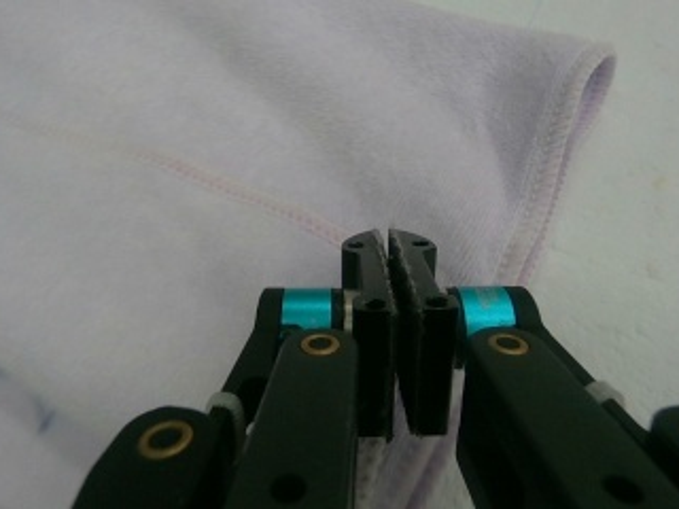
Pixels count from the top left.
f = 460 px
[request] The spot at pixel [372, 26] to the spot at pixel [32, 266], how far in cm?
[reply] ~14.1 cm
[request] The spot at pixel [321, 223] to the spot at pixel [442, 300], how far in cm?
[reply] ~4.9 cm
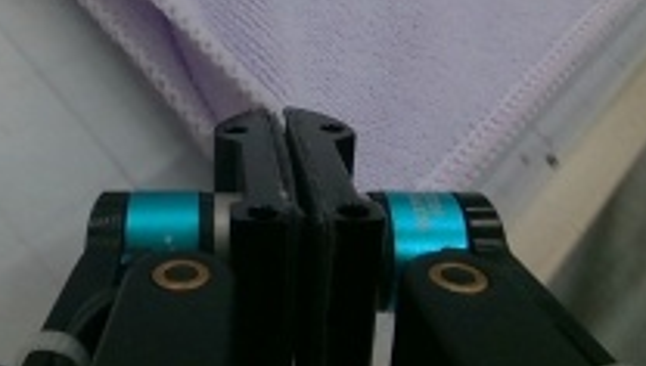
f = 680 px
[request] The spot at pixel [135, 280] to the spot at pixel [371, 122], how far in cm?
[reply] ~7.8 cm
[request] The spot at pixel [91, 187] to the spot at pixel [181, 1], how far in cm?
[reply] ~3.8 cm
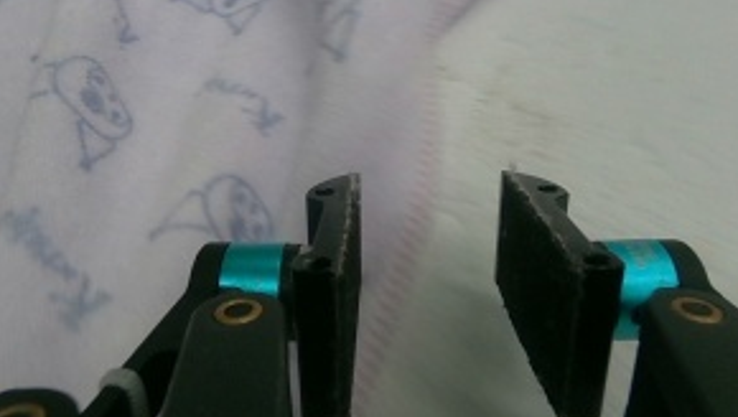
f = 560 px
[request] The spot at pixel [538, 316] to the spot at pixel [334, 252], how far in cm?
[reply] ~3.2 cm
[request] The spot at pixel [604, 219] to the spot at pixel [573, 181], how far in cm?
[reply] ~1.1 cm
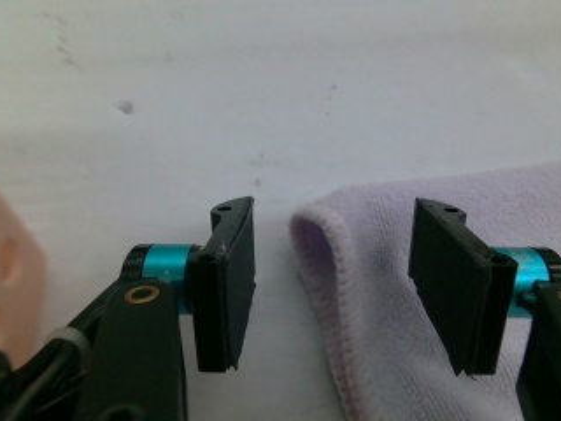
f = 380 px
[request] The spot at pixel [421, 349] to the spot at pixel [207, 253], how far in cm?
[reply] ~5.5 cm
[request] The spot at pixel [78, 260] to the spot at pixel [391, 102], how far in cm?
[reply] ~13.3 cm
